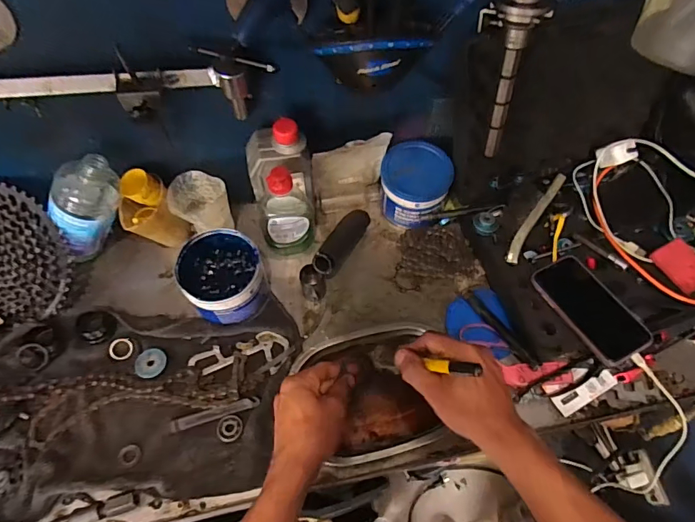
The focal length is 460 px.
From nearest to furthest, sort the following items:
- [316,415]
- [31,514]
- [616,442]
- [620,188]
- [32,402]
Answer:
[316,415]
[31,514]
[32,402]
[620,188]
[616,442]

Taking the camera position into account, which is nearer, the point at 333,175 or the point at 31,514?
the point at 31,514

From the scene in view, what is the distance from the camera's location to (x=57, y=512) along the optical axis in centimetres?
52.9

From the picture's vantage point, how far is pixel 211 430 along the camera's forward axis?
55.5 cm

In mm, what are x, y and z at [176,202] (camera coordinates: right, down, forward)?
(-232, -80, 654)

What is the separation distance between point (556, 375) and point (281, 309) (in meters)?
0.374

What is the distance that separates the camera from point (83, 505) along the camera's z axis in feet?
1.748

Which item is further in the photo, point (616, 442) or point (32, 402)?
point (616, 442)

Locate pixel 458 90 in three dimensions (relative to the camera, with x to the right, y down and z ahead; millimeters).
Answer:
(141, -215, 565)

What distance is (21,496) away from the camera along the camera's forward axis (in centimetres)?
53.3

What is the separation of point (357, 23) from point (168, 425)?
0.498 metres

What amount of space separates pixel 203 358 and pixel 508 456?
394 mm

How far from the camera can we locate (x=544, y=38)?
538mm

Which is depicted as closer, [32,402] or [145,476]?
[145,476]

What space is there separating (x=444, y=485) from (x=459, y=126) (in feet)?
3.468

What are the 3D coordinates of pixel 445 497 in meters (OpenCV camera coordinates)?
(0.276, 0.661, 1.258)

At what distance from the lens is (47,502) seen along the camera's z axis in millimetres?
531

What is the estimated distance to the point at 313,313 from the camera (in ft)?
2.131

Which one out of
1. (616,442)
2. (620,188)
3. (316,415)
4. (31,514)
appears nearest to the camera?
(316,415)

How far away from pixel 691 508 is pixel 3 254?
120.5cm

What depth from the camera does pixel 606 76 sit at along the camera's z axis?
0.604 metres

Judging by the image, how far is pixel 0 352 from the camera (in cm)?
60.5

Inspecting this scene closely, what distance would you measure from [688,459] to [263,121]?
3.222 feet
